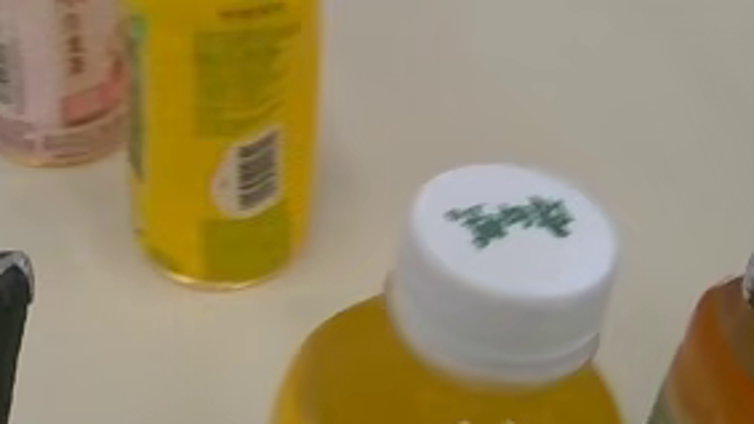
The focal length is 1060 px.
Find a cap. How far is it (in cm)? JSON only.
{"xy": [504, 262], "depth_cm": 14.0}
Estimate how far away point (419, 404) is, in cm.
15.3
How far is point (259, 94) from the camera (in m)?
0.305
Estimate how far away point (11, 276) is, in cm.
9.8
